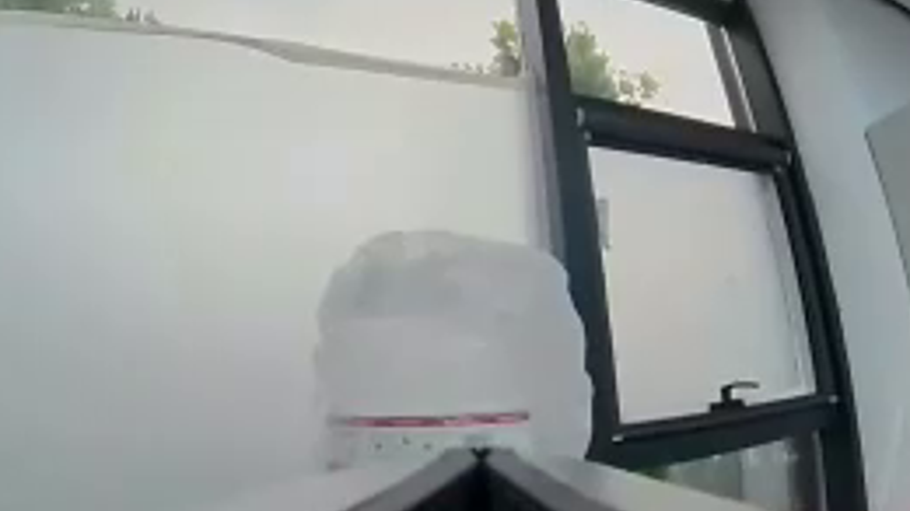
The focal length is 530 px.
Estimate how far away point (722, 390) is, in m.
1.215
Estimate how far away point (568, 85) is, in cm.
131.9
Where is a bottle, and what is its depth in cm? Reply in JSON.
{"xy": [446, 344], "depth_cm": 42.1}
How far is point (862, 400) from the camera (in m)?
1.231
